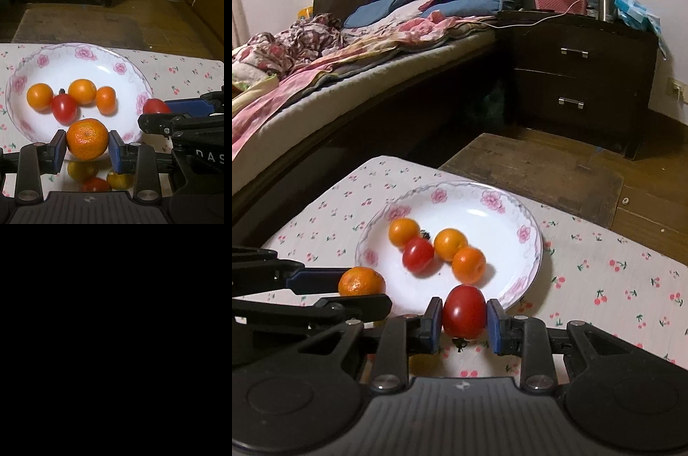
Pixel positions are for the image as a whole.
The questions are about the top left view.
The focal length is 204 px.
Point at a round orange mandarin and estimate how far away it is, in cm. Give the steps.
Position in the image: (87, 138)
Edges: (87, 118), (87, 161)
Size in pixels = 161 - 118 = 43 px
Actual size ≈ 3.2 cm
Depth = focal length · actual size / size in pixels = 204 · 3.2 / 43 = 15.2 cm
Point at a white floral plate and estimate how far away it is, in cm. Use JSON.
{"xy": [62, 60], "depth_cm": 30.3}
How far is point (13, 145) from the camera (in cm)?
22.1
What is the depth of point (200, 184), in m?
0.061
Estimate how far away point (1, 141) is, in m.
0.221
